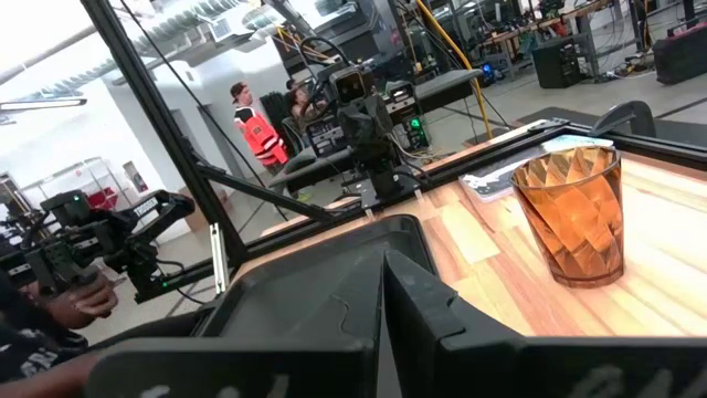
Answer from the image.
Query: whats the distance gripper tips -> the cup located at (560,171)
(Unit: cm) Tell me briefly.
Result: Approximately 31.9 centimeters.
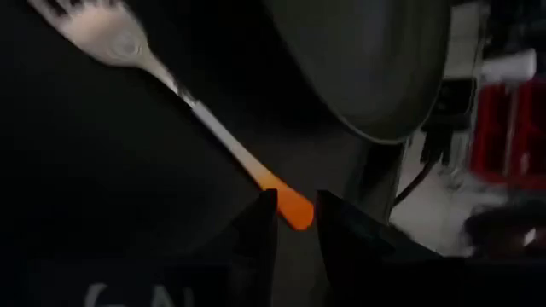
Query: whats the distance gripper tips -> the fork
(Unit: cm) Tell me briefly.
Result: Approximately 9.4 centimeters.
